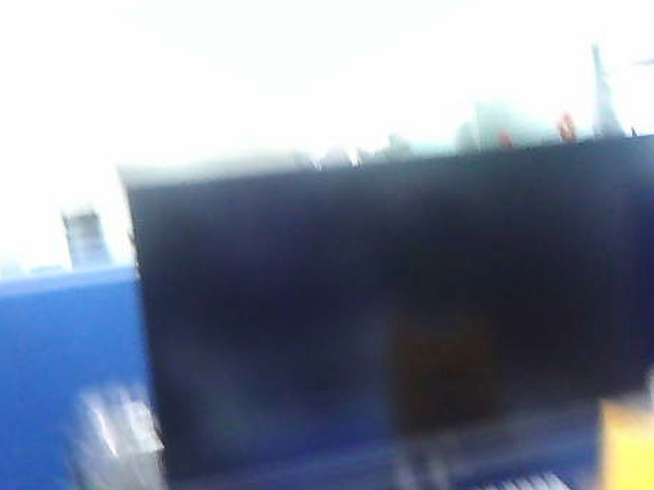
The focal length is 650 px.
- Depth estimate for pixel (224, 86), please. Round it. Write numbers in words.
- two hundred fifty-five centimetres
- In three-dimensional space, how far apart are pixel (209, 255) and pixel (224, 86)? Round it. Write numbers in words.
- two hundred two centimetres
- Tell which is farther away: pixel (9, 165) or pixel (230, 466).
- pixel (9, 165)
- Tell me: pixel (209, 255) or pixel (34, 94), which is nearer the camera?
- pixel (209, 255)
- How far is pixel (200, 295) to pixel (9, 165)? Round it. Write numbers in words.
- two hundred twenty-five centimetres
- Can you measure pixel (230, 466) to pixel (159, 448)? Round it. Write numbers in words.
- seven centimetres
- How far is pixel (200, 295) from where the picture was taken? Round it. Write numbers in words.
- sixty-five centimetres
